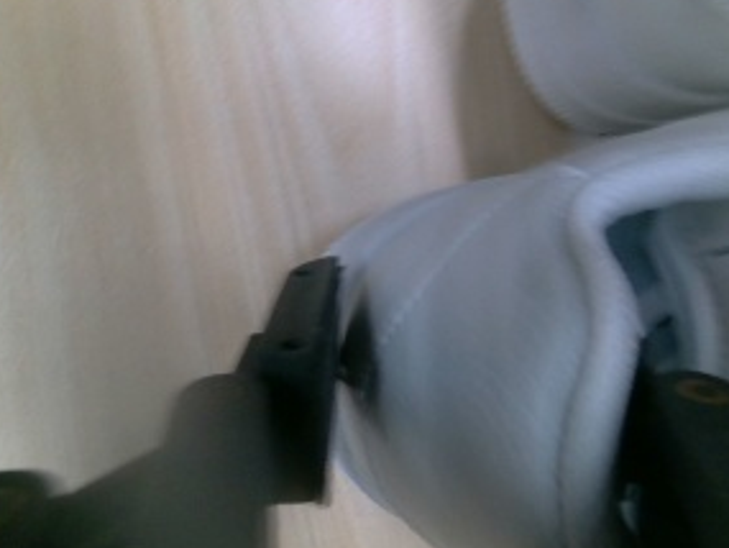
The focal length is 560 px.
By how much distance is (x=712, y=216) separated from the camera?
11.3 centimetres

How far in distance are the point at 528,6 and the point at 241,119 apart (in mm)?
90

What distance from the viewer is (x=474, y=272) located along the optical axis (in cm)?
8.9

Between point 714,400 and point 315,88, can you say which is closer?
point 714,400

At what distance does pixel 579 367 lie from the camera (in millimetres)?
71

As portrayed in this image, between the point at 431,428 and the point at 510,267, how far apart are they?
0.03 meters

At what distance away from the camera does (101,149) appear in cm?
16.4

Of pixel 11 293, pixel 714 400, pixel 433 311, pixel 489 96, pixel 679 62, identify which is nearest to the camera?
pixel 714 400

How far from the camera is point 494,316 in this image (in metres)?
0.08

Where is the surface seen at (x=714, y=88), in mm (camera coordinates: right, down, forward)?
(75, -40, 116)

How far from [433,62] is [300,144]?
53 millimetres

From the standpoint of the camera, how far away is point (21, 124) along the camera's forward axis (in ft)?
0.53

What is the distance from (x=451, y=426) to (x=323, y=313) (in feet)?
0.08

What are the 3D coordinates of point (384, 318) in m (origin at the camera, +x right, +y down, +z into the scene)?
(0.004, 0.008, 0.096)

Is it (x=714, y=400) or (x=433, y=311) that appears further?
(x=433, y=311)

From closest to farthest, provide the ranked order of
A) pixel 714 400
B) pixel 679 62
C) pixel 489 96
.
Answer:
pixel 714 400
pixel 679 62
pixel 489 96

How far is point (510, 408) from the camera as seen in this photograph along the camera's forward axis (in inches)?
2.94

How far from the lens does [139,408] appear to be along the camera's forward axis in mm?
167

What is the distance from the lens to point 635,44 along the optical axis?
13.4 cm

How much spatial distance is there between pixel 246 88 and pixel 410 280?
0.10 m

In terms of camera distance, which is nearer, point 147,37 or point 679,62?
point 679,62

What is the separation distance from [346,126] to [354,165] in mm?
12

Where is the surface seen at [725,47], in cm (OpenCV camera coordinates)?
(7.7, -4.9, 11.6)
